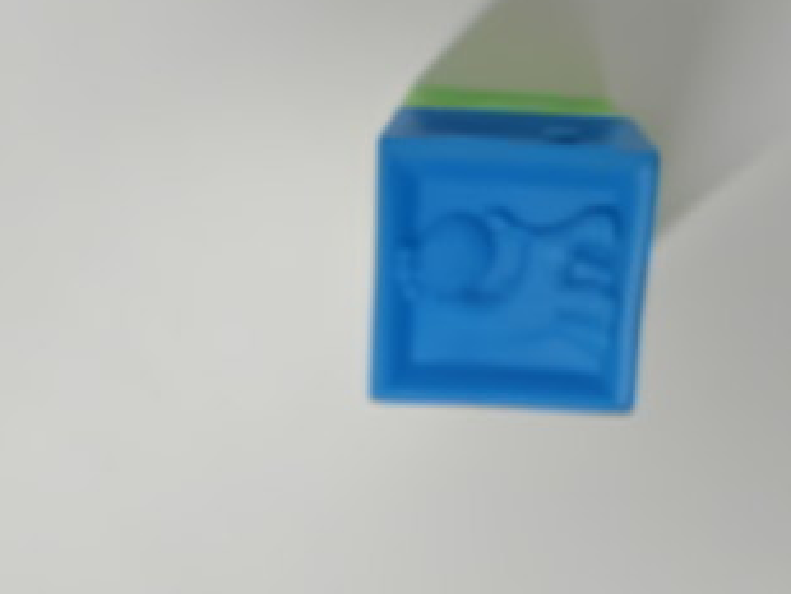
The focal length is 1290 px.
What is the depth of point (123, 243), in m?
0.360
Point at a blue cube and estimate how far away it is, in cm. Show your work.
Location: (514, 223)
Endpoints: (379, 253), (646, 265)
Apparent size = √((646 - 379)² + (265 - 253)²) = 267 px
Actual size ≈ 5.2 cm
Depth = focal length × actual size / apparent size = 1290 × 5.2 / 267 = 25.1 cm
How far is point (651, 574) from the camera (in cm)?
38.9
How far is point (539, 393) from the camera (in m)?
0.260
